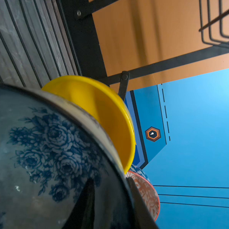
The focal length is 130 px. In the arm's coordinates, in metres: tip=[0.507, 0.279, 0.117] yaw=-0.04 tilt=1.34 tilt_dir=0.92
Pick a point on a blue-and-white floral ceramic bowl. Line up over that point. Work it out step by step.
Blue-and-white floral ceramic bowl: at (45, 142)
Spot straight below the gripper: (65, 184)
Offset right in the image ~ -0.021 m
Offset up in the image ~ 0.029 m
Image right, in the arm's axes = (cos(yaw), sin(yaw)) = (cos(-0.04), sin(-0.04)) = (0.999, -0.040)
Image up, in the arm's axes = (-sin(yaw), cos(yaw)) = (0.040, 0.999)
Move = offset right * image right + offset up * image up = -0.021 * (0.999, -0.040) + 0.029 * (0.040, 0.999) = (-0.020, 0.030) m
New position = tip + move = (0.507, 0.279) + (-0.020, 0.030) = (0.487, 0.309) m
Length of the move = sqrt((-0.020)**2 + 0.030**2) = 0.036 m
Lined up already (within 0.02 m)? 0.036 >= 0.02, so no
